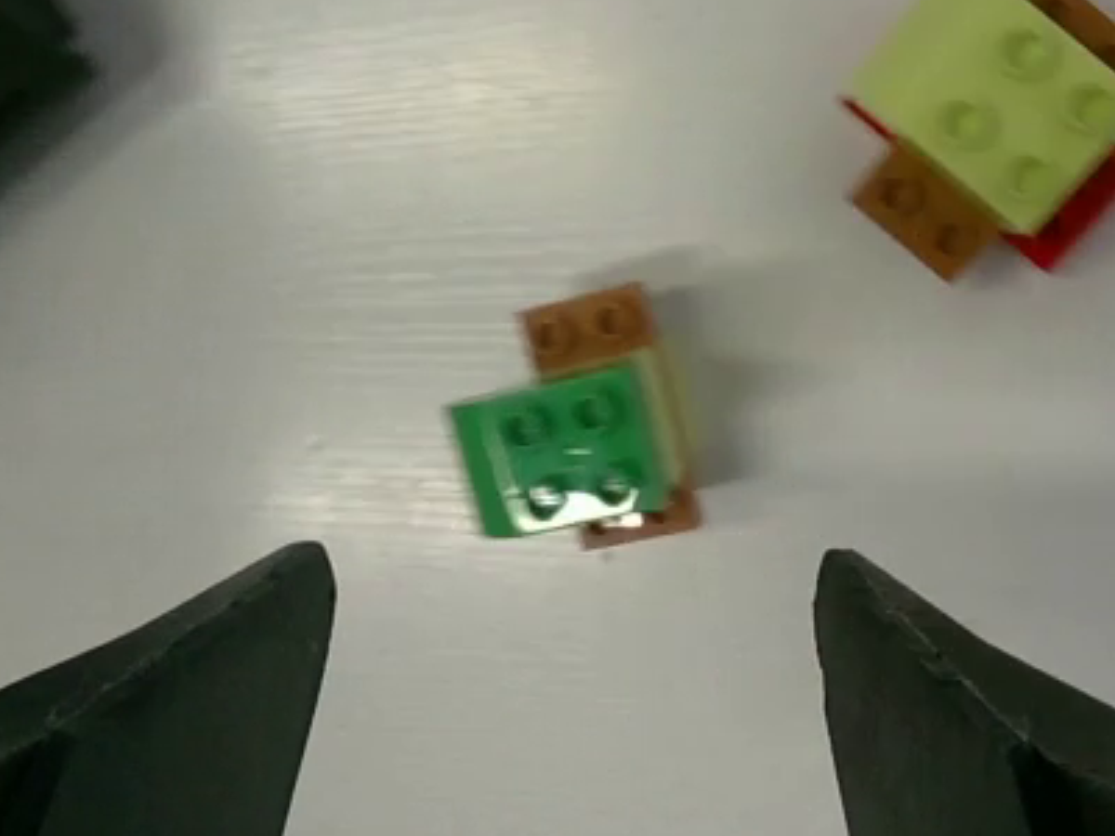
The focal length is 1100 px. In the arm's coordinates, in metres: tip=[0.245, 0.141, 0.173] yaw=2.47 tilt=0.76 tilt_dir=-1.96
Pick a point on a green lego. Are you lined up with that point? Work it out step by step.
Green lego: at (979, 82)
Where the gripper would land, going straight down: (737, 422)
Gap right in the picture ≈ 0.055 m
Gap up in the picture ≈ 0.078 m
Picture right, in the arm's axes = (cos(yaw), sin(yaw)) = (cos(2.47), sin(2.47)) = (-0.783, 0.622)
Picture up, in the arm's axes = (-sin(yaw), cos(yaw)) = (-0.622, -0.783)
Move = gap right × picture right + gap up × picture up = 0.055 × (-0.783, 0.622) + 0.078 × (-0.622, -0.783) = (-0.092, -0.027) m
Goal = tip + move = (0.245, 0.141) + (-0.092, -0.027) = (0.153, 0.114) m
Length of the move = √((-0.092)² + (-0.027)²) = 0.096 m
Lined up (within 0.02 m)? 0.096 ≥ 0.02, so no
